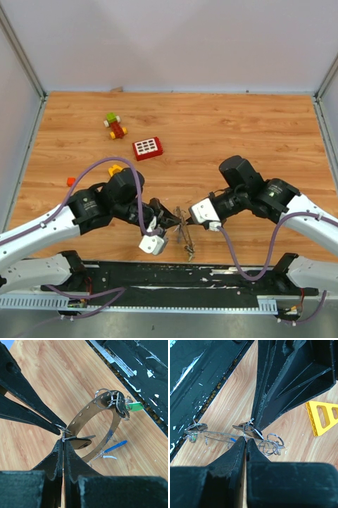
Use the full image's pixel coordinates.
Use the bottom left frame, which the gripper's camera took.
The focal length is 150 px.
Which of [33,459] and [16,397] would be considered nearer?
[16,397]

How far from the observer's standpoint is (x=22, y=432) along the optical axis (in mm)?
488

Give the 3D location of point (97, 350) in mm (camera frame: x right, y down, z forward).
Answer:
(32, -174, 367)

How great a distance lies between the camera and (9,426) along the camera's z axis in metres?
0.530

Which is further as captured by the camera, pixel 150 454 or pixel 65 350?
pixel 65 350

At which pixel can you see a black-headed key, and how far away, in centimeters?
(83, 442), 18.0 centimeters

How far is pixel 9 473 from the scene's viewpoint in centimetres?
3.2

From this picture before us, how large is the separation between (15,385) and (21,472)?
3.90 inches

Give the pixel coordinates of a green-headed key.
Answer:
(135, 406)

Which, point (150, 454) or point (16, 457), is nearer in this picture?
point (150, 454)

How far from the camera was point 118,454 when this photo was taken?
317 mm

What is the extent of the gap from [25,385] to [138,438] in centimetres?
24.1

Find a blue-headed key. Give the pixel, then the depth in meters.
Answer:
(115,445), 0.318 meters

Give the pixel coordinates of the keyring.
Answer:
(88, 409)

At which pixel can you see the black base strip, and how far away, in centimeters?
(166,382), 28.1 centimeters

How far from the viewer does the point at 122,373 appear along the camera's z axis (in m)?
0.325

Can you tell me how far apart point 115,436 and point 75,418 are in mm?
178

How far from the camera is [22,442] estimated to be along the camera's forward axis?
0.484 m

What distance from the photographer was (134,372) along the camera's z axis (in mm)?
312

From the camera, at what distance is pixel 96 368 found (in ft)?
1.170

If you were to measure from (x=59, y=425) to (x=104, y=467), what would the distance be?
21.2cm

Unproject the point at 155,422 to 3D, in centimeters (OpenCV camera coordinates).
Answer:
(12.7, -0.2, 28.7)
